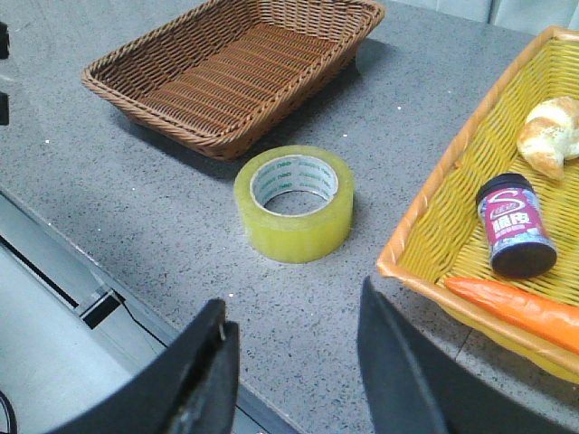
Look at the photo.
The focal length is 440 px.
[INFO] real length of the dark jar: 8.7 centimeters
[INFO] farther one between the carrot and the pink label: the pink label
